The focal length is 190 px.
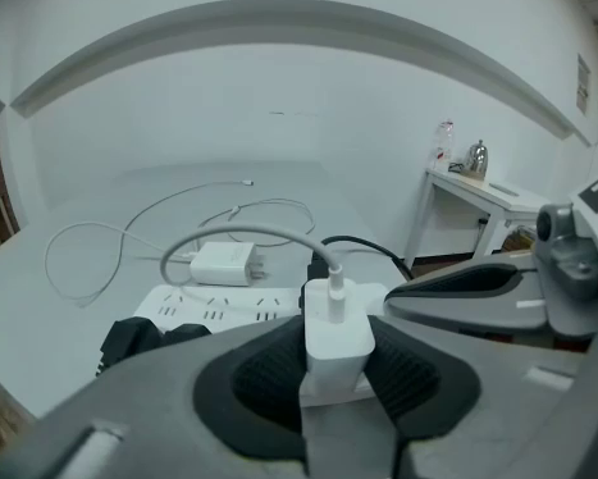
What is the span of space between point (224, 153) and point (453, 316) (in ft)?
3.577

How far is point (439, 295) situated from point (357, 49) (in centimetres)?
111.2

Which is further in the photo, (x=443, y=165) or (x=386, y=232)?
(x=386, y=232)

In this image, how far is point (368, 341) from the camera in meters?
0.086

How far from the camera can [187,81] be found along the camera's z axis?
0.745 m

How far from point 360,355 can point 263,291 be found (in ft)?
0.350

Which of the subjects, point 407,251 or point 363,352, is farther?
point 407,251

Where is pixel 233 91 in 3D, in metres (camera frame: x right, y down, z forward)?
(-0.342, -0.698, 0.783)

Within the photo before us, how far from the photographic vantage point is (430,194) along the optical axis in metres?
0.962

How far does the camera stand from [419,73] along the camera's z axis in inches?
26.58

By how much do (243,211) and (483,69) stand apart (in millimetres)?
1544

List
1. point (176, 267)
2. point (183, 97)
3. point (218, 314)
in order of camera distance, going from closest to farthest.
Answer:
point (218, 314) < point (176, 267) < point (183, 97)

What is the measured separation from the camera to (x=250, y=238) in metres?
0.309

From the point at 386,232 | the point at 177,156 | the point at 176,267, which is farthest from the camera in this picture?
the point at 386,232

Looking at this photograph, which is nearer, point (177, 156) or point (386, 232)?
point (177, 156)

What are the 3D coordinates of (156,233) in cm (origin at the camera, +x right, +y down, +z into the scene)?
(-26.0, -0.7, 32.5)

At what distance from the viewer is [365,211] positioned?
1.100 m

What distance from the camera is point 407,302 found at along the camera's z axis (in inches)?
4.33

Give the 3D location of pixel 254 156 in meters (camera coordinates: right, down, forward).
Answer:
(-0.239, -0.417, 0.945)

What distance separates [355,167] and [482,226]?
121.3 centimetres

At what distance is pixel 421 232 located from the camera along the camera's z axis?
1.132 meters

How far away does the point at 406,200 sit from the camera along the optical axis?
1.056 meters

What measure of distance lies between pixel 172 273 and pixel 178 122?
100.0cm
